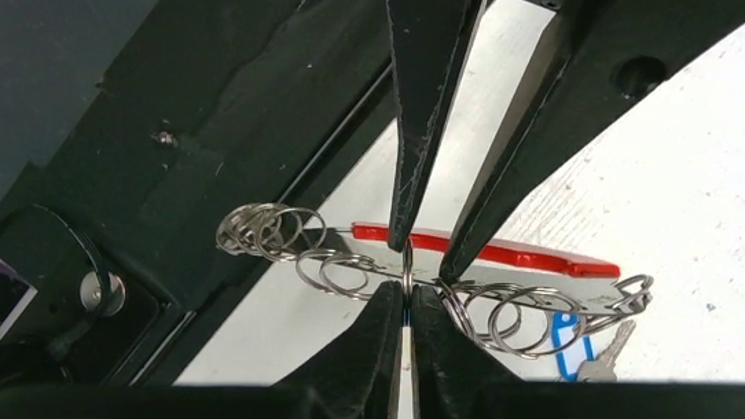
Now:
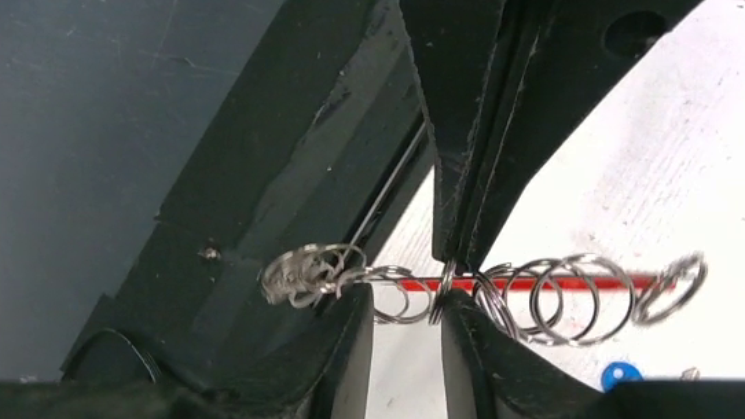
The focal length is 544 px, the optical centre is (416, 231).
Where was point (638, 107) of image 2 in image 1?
hidden
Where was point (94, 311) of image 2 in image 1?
[18, 179]
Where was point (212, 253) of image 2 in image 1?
[167, 138]
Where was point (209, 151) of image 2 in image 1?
[169, 18]
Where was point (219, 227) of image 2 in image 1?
[176, 109]
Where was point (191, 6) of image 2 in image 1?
out of view
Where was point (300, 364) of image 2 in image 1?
on the gripper
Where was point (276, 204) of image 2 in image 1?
[246, 94]
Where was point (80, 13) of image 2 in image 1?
out of view
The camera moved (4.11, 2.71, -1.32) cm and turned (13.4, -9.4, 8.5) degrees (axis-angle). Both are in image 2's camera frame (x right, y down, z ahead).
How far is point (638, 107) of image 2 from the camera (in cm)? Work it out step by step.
In image 1: hidden, so can't triangulate
Depth by eye ≈ 32.3 cm
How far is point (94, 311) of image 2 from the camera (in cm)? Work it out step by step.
In image 1: (18, 179)
Lens distortion: small
With the camera's turn undone = (18, 179) rotated by (-13.4, 9.4, -8.5) degrees = (142, 354)
Parallax in x = 142 - 94 = 48 px
Pixels from centre = 142 - 416 = -274 px
Depth = (focal length · move right - pixels from centre · move ahead) / parallax = (544 · 4.11 - (-274) · (-1.32)) / 48 = (2235.84 - 361.68) / 48 = 1874.16 / 48 = 39.0 cm
